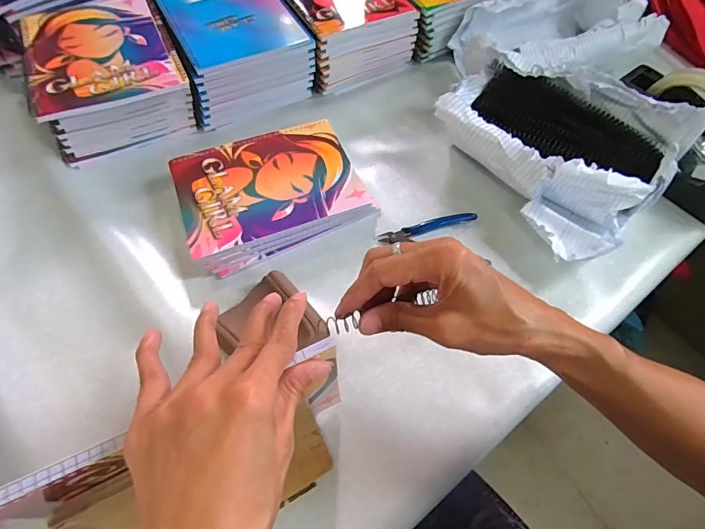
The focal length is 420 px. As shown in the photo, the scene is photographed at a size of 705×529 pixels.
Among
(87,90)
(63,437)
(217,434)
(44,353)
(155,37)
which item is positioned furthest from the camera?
(155,37)

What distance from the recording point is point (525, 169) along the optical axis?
1.476 ft

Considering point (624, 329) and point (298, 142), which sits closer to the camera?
point (298, 142)

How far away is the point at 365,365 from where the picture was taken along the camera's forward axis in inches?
15.96

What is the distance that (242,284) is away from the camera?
0.463 metres

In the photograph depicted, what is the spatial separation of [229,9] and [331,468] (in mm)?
572

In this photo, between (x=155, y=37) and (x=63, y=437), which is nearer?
(x=63, y=437)

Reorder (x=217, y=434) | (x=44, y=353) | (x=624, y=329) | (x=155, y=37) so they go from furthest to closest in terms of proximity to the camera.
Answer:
(x=624, y=329), (x=155, y=37), (x=44, y=353), (x=217, y=434)

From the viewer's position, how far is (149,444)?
0.679ft

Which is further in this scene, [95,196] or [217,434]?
[95,196]

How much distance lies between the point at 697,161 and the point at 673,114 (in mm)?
67

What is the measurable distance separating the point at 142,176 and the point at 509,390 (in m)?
0.488

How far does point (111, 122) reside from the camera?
0.510 m

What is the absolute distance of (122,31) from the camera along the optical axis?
1.730ft

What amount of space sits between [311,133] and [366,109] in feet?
0.386

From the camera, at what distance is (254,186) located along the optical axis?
483mm

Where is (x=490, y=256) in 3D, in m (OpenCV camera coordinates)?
(0.160, -0.010, 0.474)

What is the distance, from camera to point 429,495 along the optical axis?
35.9 centimetres

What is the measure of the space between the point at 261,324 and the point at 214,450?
0.278ft

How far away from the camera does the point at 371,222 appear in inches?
19.59

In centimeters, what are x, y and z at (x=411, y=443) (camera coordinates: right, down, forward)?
(5.4, 15.8, 37.4)

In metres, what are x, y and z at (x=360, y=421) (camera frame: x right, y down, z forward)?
(0.009, 0.141, 0.383)

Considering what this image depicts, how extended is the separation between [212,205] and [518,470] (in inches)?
44.14
